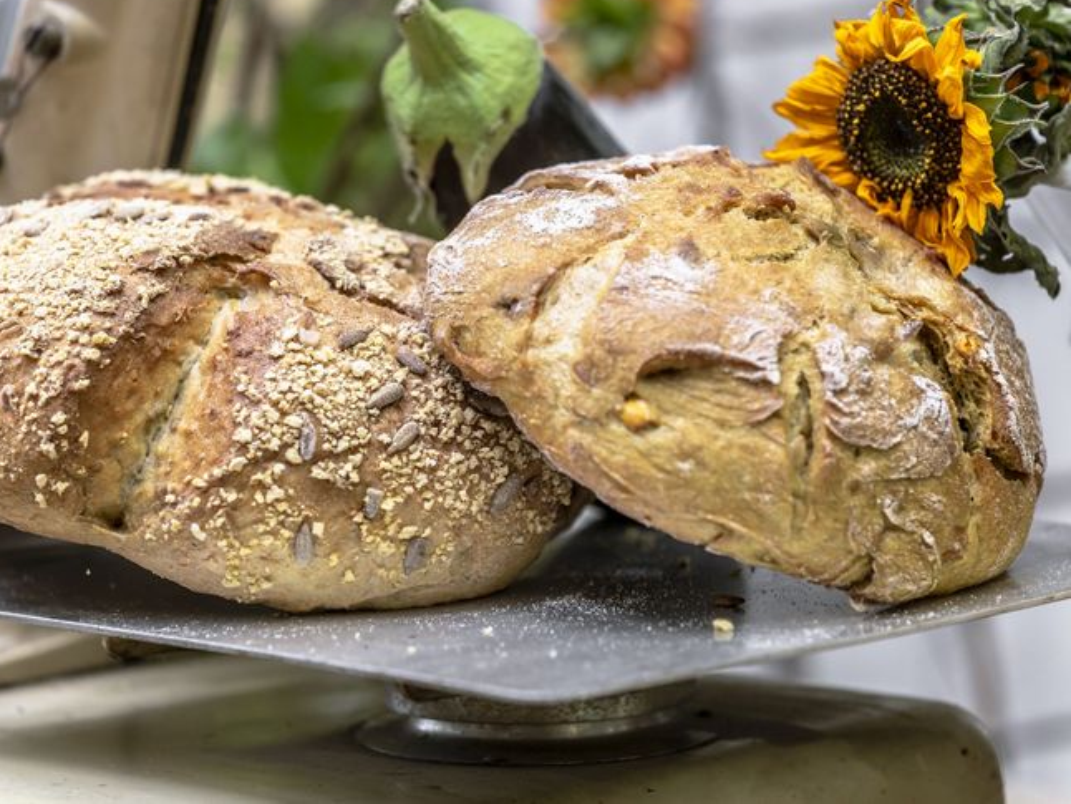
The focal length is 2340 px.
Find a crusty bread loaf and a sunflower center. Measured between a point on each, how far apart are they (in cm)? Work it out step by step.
Crusty bread loaf: pixel (216, 397), depth: about 77.7 cm
Sunflower center: pixel (899, 133), depth: about 80.9 cm
Gap across the image: about 25.0 cm
Depth gap = 80.9 - 77.7 = 3.2 cm
Straight-line distance = sqrt(gap across the image^2 + depth gap^2) = sqrt(25.0^2 + 3.2^2) = 25.2 cm
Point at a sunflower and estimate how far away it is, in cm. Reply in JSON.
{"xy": [901, 128], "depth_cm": 80.7}
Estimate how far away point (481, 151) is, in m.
0.90
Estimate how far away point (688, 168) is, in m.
0.80
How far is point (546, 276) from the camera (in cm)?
75.4
